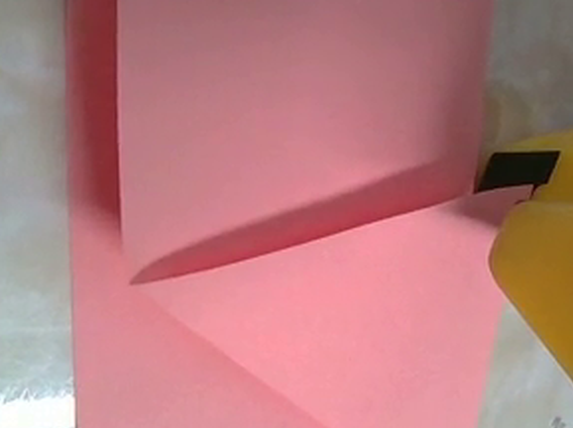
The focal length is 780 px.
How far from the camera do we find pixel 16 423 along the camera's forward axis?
125mm

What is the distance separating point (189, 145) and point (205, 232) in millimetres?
16

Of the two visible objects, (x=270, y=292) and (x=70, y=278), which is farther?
(x=270, y=292)

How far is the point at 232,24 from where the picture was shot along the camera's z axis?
128 millimetres

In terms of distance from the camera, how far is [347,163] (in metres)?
0.155

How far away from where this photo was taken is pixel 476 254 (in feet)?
0.637

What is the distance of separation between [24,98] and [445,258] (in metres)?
0.109

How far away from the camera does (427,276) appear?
18.4 cm

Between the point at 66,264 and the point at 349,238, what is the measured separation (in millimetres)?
62

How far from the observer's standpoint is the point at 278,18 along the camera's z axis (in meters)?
0.133

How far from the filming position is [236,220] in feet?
0.462

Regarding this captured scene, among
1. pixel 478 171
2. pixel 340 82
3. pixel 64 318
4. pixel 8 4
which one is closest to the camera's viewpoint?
pixel 8 4

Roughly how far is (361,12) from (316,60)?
1.4 cm

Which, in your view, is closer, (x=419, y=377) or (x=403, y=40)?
(x=403, y=40)

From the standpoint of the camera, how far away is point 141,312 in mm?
134

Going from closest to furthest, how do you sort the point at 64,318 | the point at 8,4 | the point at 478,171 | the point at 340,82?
the point at 8,4, the point at 64,318, the point at 340,82, the point at 478,171

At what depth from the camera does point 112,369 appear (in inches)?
5.25

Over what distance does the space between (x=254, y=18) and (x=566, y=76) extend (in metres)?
0.105

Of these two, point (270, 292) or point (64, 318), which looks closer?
point (64, 318)

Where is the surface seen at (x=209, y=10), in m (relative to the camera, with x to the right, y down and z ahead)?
(-0.012, -0.033, 0.124)

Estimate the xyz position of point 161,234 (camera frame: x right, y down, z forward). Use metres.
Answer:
(-0.020, 0.003, 0.131)

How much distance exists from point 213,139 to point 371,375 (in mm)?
76

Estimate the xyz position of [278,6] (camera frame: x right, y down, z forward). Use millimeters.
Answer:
(-1, -36, 133)
